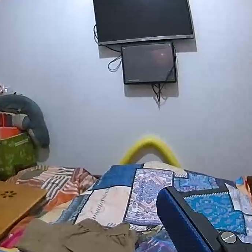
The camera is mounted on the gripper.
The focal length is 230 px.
### What distance is there between the spot at pixel [165, 32] and the spot at pixel [250, 98], in metres? Answer in JSON.
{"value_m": 0.8}

### What distance is there between the spot at pixel [76, 57] and the spot at pixel [56, 219], in metres? Answer in JSON.
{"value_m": 1.4}

### What distance is there between the spot at pixel [182, 106] and the spot at pixel [131, 11], in metres? Answer in JSON.
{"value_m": 0.8}

### the depth at the spot at pixel [76, 57], in metres? Answer in JSON.
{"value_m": 1.8}

### i need the depth for the spot at pixel [165, 32]
[metres] Answer in JSON.
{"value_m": 1.5}

